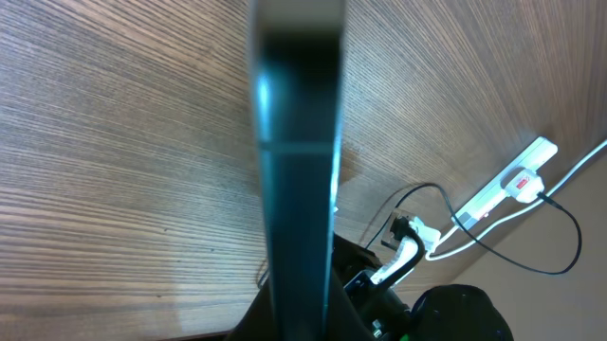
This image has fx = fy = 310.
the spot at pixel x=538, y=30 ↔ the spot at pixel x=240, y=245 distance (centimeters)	40.0
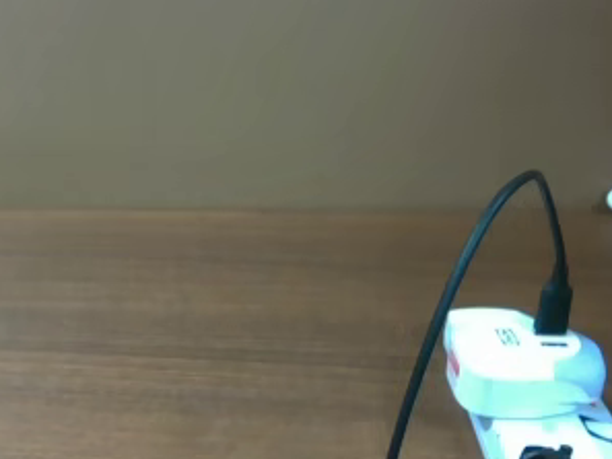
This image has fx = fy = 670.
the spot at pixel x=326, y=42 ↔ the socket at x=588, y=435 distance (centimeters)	36.9
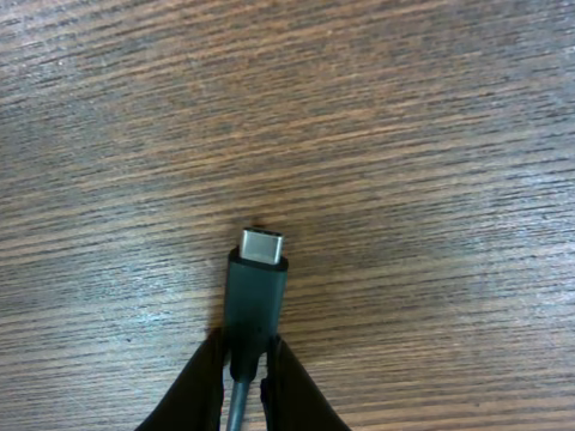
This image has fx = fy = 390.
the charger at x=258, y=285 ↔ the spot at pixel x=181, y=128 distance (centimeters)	3.6
